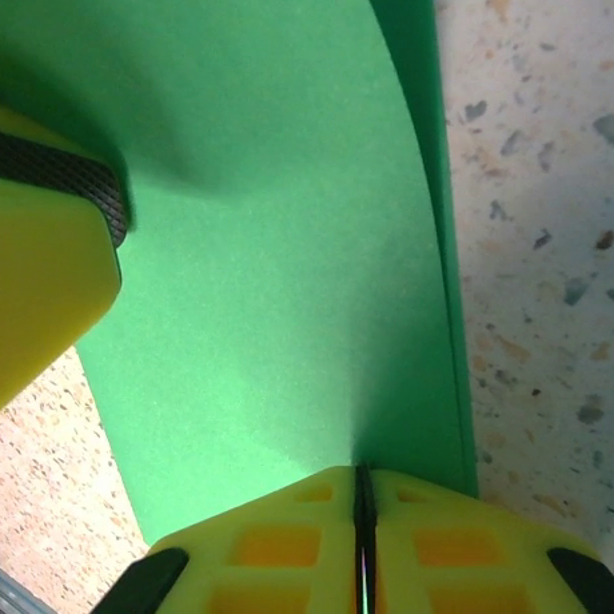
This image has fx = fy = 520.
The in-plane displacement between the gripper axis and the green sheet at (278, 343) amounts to 1.5 cm to the left and 2.6 cm up.
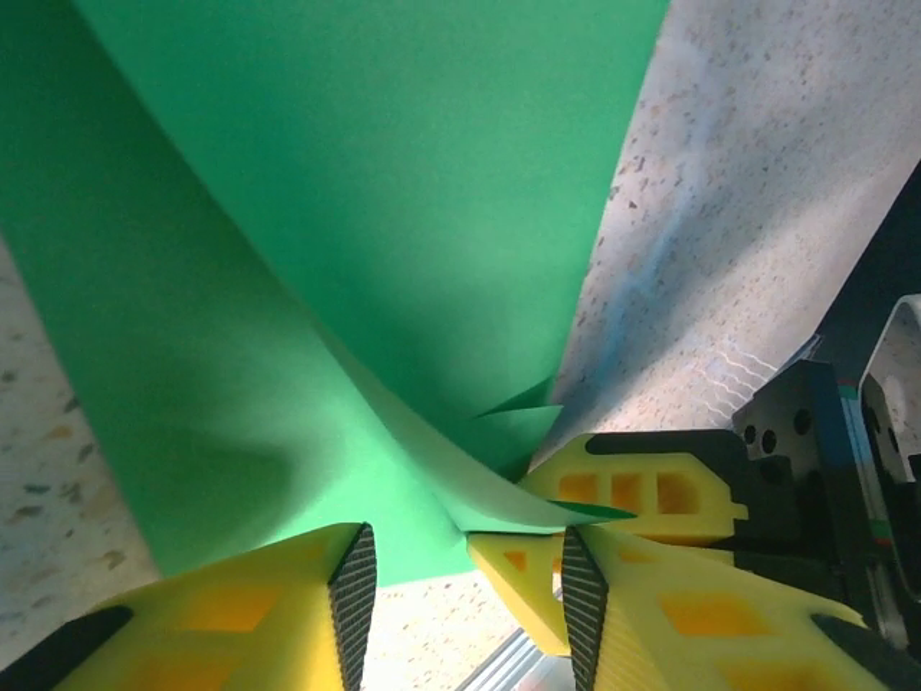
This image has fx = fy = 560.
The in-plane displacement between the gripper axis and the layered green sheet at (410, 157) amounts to 0.8 cm to the left and 6.1 cm up.
